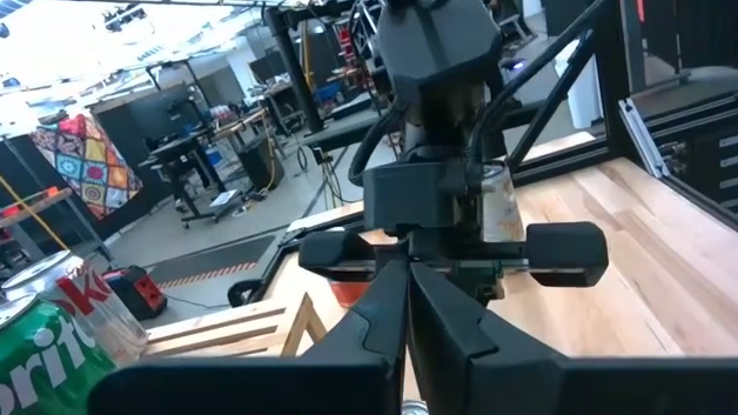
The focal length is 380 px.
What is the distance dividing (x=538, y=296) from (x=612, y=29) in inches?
17.69

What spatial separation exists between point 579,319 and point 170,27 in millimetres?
5711

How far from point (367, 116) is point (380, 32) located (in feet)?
3.287

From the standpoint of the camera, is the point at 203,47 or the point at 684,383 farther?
the point at 203,47

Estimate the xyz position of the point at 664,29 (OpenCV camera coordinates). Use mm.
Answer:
(2375, -1426, 3019)

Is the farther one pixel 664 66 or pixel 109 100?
pixel 109 100

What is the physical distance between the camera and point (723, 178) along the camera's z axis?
0.710 m

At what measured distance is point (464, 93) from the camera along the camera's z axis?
0.206 meters

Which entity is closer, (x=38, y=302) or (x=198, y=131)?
(x=38, y=302)

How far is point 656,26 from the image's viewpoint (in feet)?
10.134

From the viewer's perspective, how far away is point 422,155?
23.8 centimetres

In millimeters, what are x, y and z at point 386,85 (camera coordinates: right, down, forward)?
(12, -86, 267)

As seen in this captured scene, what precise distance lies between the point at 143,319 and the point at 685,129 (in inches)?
125.37

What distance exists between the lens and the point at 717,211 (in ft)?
1.618

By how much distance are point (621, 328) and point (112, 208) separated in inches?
213.63

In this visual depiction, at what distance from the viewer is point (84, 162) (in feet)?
14.750

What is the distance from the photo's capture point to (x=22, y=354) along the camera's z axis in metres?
0.231

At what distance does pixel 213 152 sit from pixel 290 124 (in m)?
1.284

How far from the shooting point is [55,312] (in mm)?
256

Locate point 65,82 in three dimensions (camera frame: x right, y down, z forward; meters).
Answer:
(-3.578, -1.467, 4.484)

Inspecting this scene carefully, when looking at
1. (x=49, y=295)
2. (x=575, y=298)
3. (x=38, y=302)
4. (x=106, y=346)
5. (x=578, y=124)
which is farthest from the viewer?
(x=578, y=124)

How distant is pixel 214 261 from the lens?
3.265m

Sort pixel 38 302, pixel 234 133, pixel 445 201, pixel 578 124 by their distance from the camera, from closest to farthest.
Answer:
1. pixel 445 201
2. pixel 38 302
3. pixel 578 124
4. pixel 234 133
